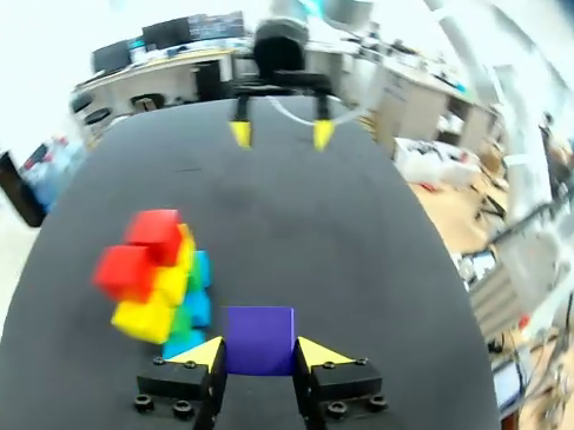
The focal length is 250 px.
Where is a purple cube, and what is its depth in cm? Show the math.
Position in the image: (259, 338)
Edge pixels: (226, 341), (295, 341)
Apparent size = 295 - 226 = 69 px
Physical size ≈ 3.0 cm
Distance from the camera = focal length · physical size / apparent size = 250 · 3.0 / 69 = 10.9 cm
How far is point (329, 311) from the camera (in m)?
0.245
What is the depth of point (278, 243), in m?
0.302
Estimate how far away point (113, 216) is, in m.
0.344
